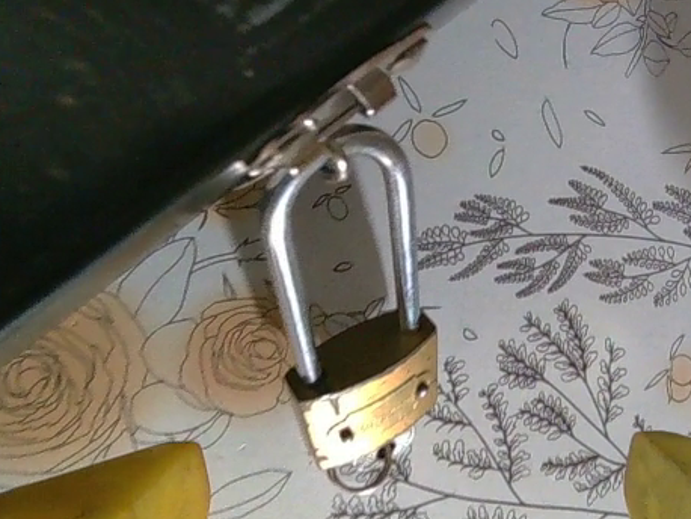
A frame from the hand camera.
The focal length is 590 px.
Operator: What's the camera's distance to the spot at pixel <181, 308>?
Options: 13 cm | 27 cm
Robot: 13 cm
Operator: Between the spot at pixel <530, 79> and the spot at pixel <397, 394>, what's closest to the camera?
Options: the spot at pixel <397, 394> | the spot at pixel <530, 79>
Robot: the spot at pixel <397, 394>
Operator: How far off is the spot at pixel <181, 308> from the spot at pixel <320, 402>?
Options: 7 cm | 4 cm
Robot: 4 cm
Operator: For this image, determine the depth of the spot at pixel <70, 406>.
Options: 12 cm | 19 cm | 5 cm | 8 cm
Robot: 12 cm
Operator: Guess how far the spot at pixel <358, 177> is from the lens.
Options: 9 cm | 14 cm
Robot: 14 cm
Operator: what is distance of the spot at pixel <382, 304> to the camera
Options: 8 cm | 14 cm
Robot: 14 cm
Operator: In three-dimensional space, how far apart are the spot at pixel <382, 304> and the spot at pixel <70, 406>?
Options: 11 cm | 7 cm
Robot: 7 cm
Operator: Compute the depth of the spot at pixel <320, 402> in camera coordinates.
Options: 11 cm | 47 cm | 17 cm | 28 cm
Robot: 11 cm
